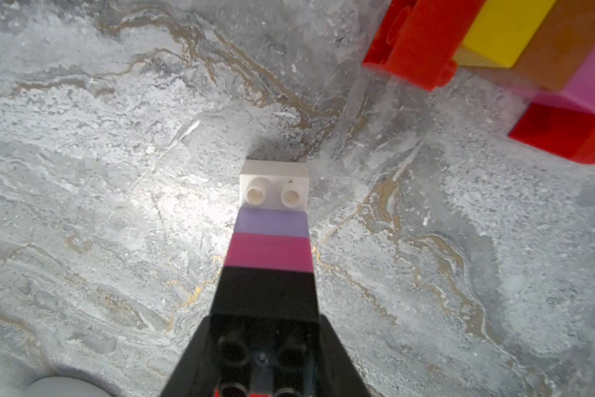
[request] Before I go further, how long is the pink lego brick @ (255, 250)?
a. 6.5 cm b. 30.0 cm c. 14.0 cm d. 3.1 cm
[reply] d. 3.1 cm
